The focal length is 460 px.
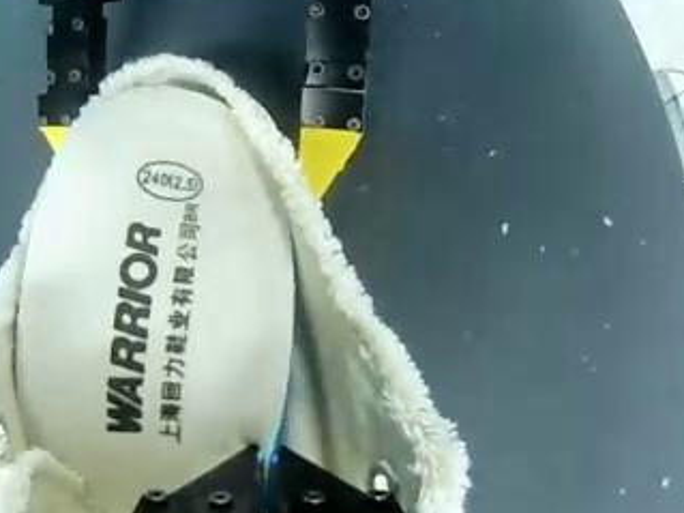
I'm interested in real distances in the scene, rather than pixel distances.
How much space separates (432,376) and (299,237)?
8.1cm

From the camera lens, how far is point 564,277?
173 millimetres

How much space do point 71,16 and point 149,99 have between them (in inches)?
2.37

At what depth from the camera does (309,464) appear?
0.10 meters

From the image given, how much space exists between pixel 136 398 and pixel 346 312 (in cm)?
5.4

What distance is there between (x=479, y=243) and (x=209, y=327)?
11.1 centimetres

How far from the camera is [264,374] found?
106 millimetres

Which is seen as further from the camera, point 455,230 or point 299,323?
point 455,230

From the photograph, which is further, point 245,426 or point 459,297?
point 459,297

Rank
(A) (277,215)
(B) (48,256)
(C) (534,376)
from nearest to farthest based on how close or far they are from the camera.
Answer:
(B) (48,256) < (A) (277,215) < (C) (534,376)

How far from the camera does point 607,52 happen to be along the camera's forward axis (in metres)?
0.20

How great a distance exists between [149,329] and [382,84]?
0.14 metres

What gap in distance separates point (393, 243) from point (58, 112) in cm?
13.5

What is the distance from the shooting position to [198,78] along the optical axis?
0.13 meters

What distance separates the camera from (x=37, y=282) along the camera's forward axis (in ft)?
0.30

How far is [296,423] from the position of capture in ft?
0.36

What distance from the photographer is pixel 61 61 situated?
0.13m

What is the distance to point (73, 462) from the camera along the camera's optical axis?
84 mm

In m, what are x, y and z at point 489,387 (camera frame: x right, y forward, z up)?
(0.059, 0.164, -0.049)

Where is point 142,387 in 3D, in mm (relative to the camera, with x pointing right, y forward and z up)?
(-46, 95, -30)

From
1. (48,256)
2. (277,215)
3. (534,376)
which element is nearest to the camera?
(48,256)

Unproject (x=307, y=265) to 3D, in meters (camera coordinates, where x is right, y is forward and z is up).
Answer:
(-0.009, 0.115, -0.002)

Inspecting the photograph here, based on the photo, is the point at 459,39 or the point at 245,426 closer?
the point at 245,426
